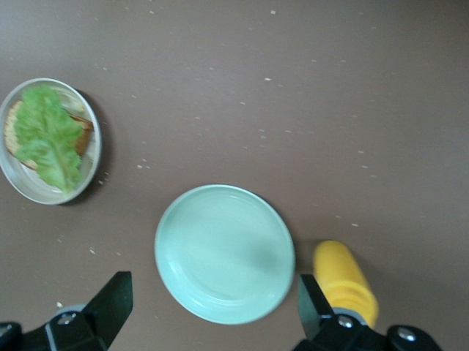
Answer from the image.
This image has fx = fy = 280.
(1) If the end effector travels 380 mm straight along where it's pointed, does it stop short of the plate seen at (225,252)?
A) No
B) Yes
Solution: A
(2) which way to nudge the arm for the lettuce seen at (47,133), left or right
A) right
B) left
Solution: B
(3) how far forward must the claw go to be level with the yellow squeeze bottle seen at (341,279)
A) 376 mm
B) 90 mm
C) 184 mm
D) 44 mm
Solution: B
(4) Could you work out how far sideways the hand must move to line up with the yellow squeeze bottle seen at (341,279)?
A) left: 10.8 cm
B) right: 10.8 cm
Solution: B
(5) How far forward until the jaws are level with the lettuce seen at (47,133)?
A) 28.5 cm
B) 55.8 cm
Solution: A
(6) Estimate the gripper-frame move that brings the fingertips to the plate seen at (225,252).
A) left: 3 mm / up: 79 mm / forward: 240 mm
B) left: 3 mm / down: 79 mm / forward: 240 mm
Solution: B
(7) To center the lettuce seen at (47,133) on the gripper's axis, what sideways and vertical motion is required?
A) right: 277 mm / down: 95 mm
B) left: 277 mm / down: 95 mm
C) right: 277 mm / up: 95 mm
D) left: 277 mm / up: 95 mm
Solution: D
